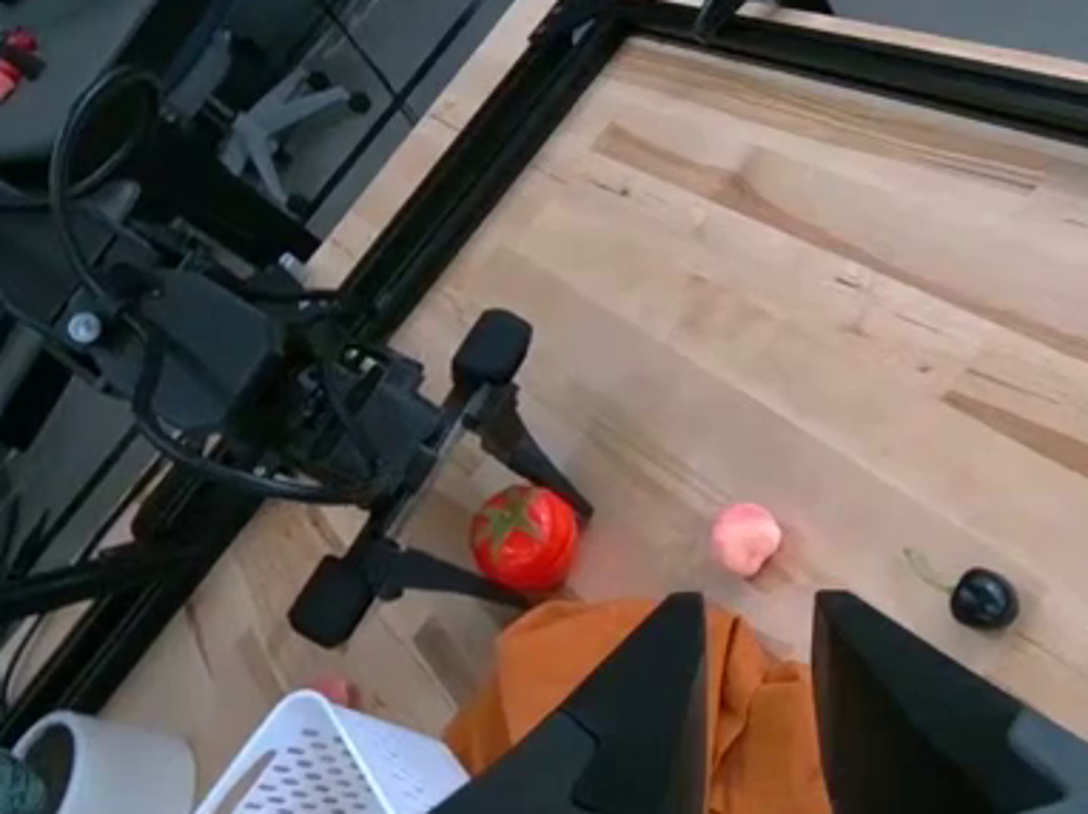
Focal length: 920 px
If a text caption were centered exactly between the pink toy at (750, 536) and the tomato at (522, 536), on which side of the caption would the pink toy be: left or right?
Right
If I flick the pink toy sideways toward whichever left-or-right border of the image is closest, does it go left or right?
Right
